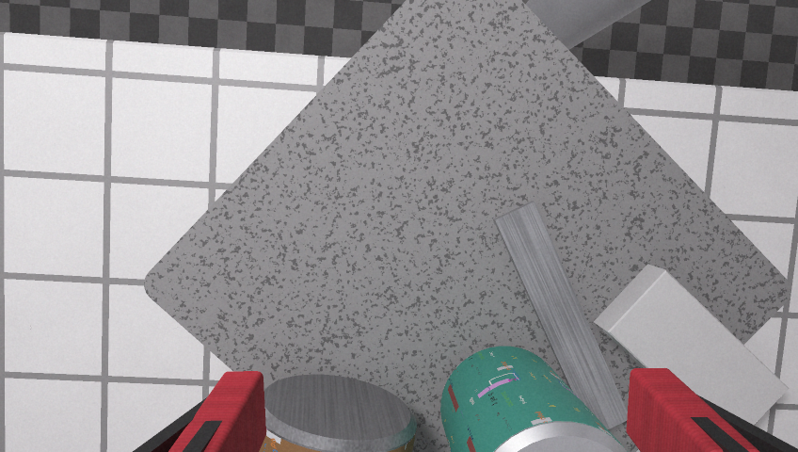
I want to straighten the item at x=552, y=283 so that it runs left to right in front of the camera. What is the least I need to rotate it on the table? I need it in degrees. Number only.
65
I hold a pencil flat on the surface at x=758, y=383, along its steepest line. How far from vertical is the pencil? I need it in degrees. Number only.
90
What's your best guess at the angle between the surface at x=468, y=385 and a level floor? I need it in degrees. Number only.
90
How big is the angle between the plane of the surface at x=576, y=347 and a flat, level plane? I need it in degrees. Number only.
0
